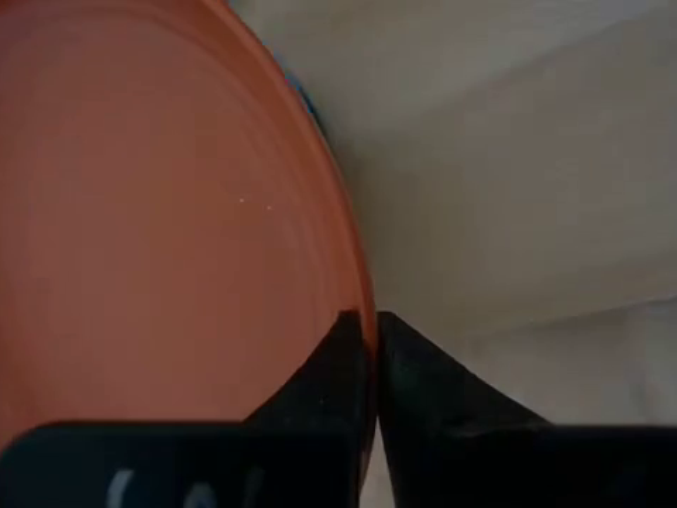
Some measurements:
### Under 9.6 centimetres from the camera, point column 593, row 96? Reply YES or NO.
NO

### Depth reading at point column 281, row 57 (centimetres)? Say it as you would aloud.
twenty-six centimetres

### Does point column 570, row 332 lie farther from the camera than point column 83, row 464? Reply YES or NO.
YES

### distance camera point column 373, row 35
Use centimetres. Say it as you would aloud.
twenty-three centimetres

### Can you tell how far point column 600, row 343 is from the camera (centimetres)? Say it as you would aloud.
twenty-two centimetres

